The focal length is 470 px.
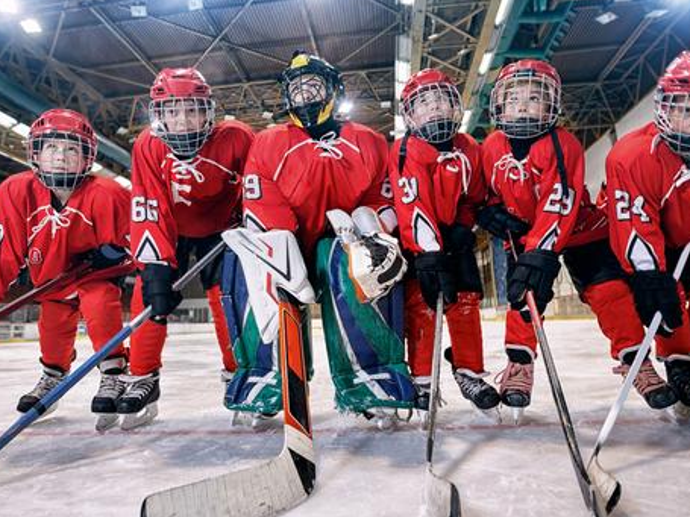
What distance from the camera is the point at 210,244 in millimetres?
2194

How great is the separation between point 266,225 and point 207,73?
9.48 metres

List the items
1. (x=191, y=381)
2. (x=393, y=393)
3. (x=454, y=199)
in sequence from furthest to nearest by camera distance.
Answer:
(x=191, y=381)
(x=454, y=199)
(x=393, y=393)

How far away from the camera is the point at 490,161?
1.98m

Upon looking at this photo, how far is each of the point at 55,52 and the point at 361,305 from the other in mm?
10170

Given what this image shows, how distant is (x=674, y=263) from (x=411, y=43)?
695 cm

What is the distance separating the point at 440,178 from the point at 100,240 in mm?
1618

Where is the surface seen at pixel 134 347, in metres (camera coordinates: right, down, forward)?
(-0.90, 0.38, 1.96)

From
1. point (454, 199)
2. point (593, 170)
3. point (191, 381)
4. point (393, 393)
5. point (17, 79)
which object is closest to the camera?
point (393, 393)

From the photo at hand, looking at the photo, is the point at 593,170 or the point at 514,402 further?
the point at 593,170

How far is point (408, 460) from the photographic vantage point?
1312 millimetres

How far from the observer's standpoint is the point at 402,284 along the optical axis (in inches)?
73.6

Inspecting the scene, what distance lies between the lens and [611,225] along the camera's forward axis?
5.98 ft

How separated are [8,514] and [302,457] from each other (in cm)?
66

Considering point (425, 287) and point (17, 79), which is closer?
point (425, 287)

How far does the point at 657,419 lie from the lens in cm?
171

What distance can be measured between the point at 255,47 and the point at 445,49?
12.0 ft

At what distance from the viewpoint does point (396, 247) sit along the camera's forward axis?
157cm

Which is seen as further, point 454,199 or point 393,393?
point 454,199

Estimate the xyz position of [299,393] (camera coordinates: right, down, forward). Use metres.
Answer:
(-0.13, 0.39, 1.33)

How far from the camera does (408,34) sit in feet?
25.4

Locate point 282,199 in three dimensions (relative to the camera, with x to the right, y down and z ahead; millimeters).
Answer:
(-244, -229, 1814)

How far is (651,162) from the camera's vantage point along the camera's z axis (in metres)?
1.79
